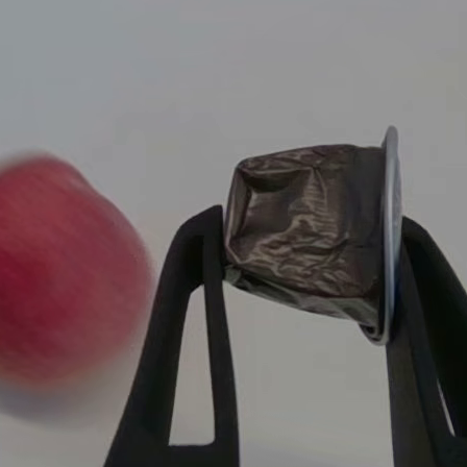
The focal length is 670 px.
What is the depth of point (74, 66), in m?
0.339
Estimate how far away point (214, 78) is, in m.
0.328
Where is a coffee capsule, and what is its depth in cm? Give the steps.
Location: (310, 231)
Edges: (224, 235), (400, 235)
Size in the image = 400 - 224 = 176 px
True size ≈ 2.9 cm
Depth = focal length * true size / size in the image = 670 * 2.9 / 176 = 11.0 cm
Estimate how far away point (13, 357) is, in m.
0.206
